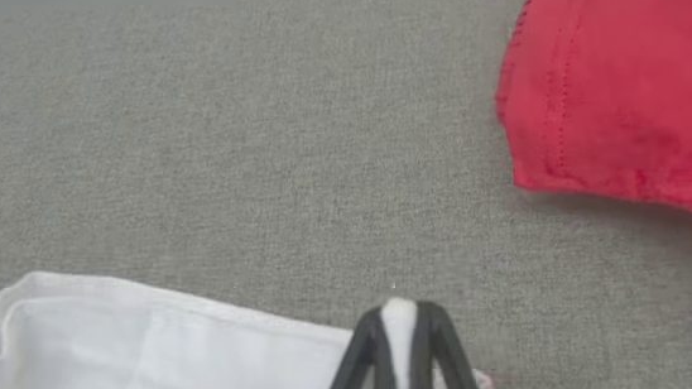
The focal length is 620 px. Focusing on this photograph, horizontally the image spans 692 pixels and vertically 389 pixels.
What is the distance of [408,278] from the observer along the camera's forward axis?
0.207 m

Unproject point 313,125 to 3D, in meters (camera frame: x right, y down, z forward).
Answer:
(-0.013, -0.027, 0.258)

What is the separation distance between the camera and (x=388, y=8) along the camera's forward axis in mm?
288

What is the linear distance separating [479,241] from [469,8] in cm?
11.6

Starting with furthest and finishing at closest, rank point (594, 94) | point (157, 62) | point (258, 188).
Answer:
point (157, 62), point (258, 188), point (594, 94)

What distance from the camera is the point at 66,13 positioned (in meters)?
0.373

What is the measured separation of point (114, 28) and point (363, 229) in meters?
0.202

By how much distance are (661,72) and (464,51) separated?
10.2 cm

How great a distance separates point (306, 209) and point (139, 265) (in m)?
0.069

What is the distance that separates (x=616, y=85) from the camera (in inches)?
6.72

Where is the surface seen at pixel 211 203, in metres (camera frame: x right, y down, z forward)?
(-0.053, 0.004, 0.251)

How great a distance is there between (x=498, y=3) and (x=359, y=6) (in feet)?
0.208

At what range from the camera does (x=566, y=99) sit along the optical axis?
0.179 metres

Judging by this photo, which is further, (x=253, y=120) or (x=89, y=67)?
(x=89, y=67)

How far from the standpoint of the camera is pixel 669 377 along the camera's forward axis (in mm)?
167

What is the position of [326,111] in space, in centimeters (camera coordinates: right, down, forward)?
(-0.8, -3.3, 26.1)

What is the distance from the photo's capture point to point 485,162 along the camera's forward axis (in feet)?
0.734

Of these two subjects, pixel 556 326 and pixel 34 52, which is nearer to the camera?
pixel 556 326

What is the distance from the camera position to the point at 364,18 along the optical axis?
11.37 inches

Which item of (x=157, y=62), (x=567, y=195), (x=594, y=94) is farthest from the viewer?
(x=157, y=62)

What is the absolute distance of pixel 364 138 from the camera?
0.809 ft

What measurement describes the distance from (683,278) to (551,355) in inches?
1.84

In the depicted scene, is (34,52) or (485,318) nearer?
(485,318)
